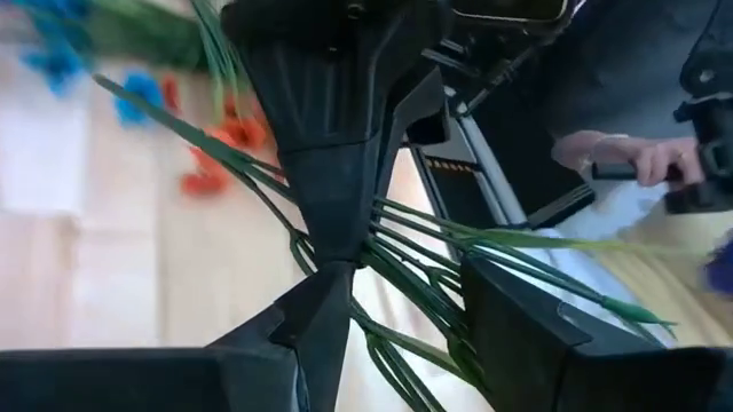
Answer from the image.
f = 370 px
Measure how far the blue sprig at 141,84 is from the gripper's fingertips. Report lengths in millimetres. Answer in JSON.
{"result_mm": 260}
